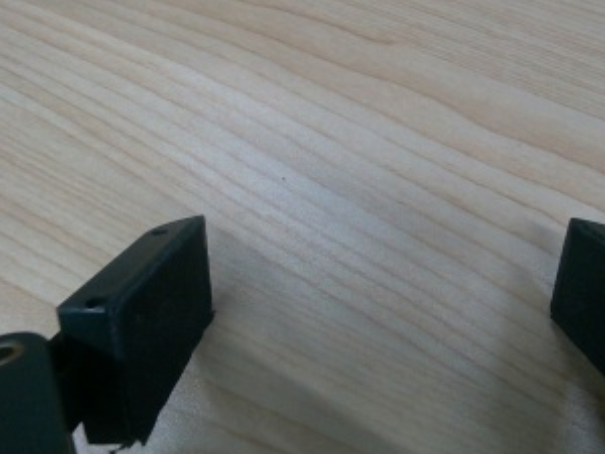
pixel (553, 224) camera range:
10.6 cm.
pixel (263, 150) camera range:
12.3 cm.
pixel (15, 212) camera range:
12.0 cm.
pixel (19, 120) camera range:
13.5 cm.
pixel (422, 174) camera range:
11.6 cm.
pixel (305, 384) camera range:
9.4 cm.
